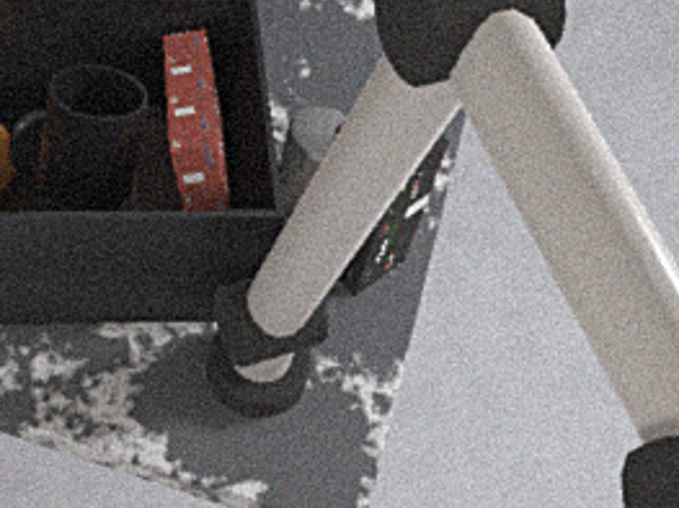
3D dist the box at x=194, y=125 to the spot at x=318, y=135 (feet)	0.5
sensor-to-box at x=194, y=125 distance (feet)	3.9
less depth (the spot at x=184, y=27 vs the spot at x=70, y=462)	spot at x=184, y=27
